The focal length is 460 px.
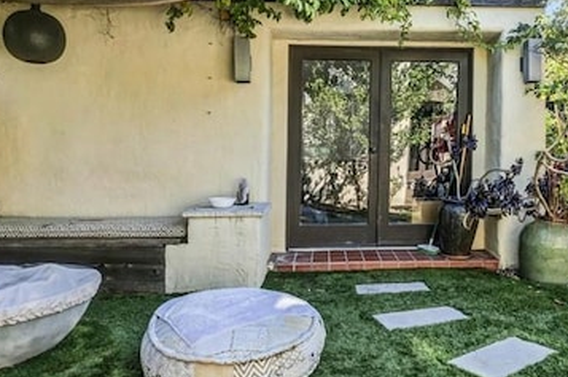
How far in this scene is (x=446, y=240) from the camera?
4.64m

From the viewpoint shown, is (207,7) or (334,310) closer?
(334,310)

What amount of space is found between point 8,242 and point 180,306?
6.97 ft

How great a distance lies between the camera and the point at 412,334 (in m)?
3.07

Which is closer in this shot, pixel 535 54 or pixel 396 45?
pixel 535 54

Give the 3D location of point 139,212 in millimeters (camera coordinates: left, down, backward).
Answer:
(1338, 197, -4773)

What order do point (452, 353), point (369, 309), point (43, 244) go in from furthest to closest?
point (43, 244) > point (369, 309) > point (452, 353)

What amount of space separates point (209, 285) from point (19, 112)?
2.48 meters

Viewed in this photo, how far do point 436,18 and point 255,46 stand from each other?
70.3 inches

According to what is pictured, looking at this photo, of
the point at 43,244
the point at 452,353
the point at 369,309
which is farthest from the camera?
the point at 43,244

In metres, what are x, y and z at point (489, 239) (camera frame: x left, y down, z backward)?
(-2.17, 0.54, -4.66)

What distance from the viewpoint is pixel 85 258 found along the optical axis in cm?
417

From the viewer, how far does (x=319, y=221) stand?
520 cm

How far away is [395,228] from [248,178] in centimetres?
173

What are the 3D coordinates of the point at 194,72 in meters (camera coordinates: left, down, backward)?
(0.84, -1.14, -4.57)

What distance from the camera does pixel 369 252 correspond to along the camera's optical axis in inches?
193

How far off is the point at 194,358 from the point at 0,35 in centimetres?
384

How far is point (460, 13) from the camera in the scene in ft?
13.1

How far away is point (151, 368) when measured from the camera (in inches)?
99.5

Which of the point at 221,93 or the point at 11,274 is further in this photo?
the point at 221,93

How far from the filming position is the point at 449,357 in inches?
108

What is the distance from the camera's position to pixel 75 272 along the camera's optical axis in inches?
122

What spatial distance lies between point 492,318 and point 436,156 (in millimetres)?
2193
